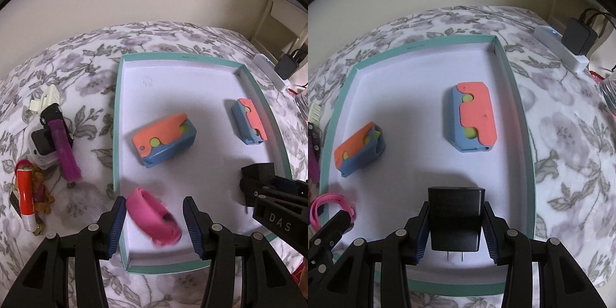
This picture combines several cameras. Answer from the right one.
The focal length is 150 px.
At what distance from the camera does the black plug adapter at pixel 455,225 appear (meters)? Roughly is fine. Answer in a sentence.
Measured from the camera, the black plug adapter at pixel 455,225 is 0.10 m away.

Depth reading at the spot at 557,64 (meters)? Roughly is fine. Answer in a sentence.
The distance between the lens and the spot at 557,64 is 0.17 m.

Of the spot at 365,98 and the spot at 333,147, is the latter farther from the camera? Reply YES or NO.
NO

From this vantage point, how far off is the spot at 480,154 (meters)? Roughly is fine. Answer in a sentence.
From the viewpoint of this photo, the spot at 480,154 is 0.14 m away.

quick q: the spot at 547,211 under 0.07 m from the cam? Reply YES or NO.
NO

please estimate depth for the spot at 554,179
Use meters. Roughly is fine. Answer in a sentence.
The image puts the spot at 554,179 at a depth of 0.13 m.

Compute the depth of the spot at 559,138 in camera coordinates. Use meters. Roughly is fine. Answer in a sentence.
The spot at 559,138 sits 0.14 m from the camera.

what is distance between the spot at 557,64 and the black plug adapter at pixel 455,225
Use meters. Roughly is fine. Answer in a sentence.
The actual distance between the spot at 557,64 and the black plug adapter at pixel 455,225 is close to 0.27 m.

